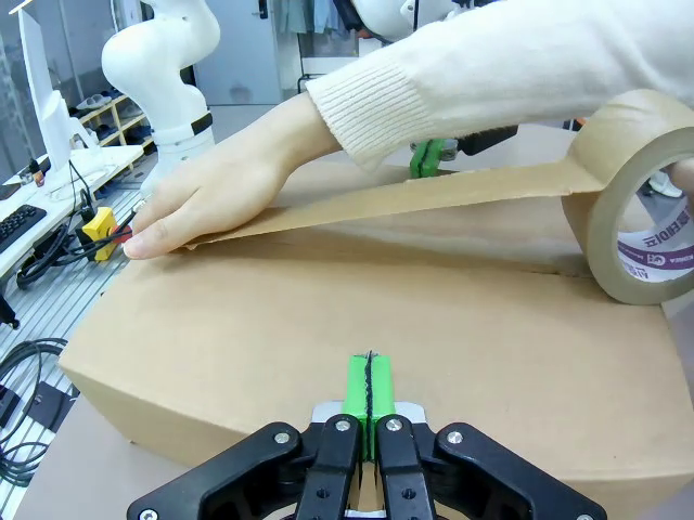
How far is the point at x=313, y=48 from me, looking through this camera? 356.2 cm
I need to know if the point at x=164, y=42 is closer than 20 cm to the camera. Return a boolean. false
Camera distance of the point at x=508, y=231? 24.5 cm
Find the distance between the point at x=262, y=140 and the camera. 22.0 cm
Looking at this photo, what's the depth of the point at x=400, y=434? 9.7 cm
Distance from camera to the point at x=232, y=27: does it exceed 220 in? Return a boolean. false
